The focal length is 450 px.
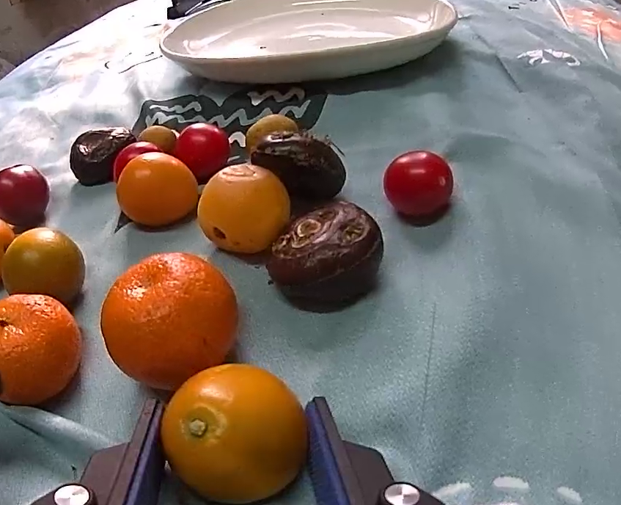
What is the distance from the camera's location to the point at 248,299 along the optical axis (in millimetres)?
168

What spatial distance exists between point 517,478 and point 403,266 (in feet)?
0.291

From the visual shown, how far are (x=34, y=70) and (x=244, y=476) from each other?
0.605 metres

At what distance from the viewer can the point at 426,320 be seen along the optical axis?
0.147 m

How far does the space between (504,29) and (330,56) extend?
0.640 ft

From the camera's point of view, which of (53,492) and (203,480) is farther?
(203,480)

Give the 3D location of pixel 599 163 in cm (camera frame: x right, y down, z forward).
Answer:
(15.0, -4.8, 19.5)

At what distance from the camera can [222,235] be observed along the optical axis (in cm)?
18.1

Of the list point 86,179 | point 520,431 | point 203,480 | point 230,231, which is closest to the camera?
point 203,480

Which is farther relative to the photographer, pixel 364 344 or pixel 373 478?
pixel 364 344

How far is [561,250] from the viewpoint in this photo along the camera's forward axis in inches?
6.22

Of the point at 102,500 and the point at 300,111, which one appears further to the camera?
the point at 300,111

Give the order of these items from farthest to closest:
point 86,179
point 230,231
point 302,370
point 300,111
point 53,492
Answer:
point 300,111 > point 86,179 > point 230,231 > point 302,370 > point 53,492

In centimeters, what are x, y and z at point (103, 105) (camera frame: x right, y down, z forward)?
(-17.8, -13.5, 35.5)

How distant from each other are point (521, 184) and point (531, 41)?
20.4 centimetres

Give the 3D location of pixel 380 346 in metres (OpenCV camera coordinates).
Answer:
(0.023, 0.030, 0.142)

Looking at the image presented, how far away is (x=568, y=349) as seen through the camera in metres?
0.128

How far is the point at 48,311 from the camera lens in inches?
5.66

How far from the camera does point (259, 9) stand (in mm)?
438

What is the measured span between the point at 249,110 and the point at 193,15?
0.643ft

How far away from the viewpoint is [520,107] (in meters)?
0.251

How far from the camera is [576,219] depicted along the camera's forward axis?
16.8 cm

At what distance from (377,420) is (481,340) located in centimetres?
4.4
